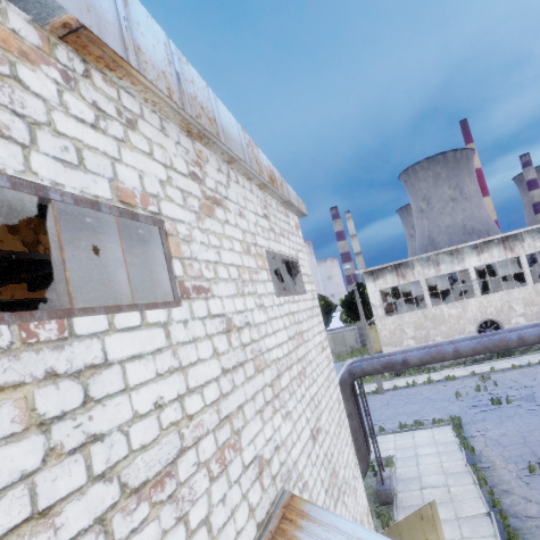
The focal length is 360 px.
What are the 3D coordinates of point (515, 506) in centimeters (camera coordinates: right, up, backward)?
(817, -786, -1117)

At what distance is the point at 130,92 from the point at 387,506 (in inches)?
603

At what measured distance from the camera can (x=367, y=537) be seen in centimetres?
491

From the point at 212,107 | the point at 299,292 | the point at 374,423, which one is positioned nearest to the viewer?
the point at 212,107

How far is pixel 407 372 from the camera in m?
31.1

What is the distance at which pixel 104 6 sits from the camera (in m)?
3.91

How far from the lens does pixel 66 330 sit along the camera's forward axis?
280 cm

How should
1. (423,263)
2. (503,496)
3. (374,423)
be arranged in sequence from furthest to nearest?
(423,263)
(374,423)
(503,496)

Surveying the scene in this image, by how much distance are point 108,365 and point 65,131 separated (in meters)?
2.05

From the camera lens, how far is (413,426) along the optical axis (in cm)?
1943

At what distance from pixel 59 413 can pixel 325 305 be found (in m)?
55.6

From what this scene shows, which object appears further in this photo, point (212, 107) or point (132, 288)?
point (132, 288)

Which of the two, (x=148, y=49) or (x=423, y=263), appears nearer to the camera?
(x=148, y=49)

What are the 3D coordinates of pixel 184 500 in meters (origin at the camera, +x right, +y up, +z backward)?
(-0.79, -2.18, -3.44)

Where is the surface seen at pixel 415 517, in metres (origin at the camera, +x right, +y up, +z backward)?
(2.47, -4.20, -5.83)

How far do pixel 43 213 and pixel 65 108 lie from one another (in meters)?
5.85

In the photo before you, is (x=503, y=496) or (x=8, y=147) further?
(x=503, y=496)

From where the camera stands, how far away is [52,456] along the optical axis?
8.00 feet

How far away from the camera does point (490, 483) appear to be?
1273 centimetres

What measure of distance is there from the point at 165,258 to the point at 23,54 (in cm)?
212

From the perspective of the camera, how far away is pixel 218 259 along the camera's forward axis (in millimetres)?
5538

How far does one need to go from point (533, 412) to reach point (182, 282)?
20954 mm

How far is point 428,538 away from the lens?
5.84 m
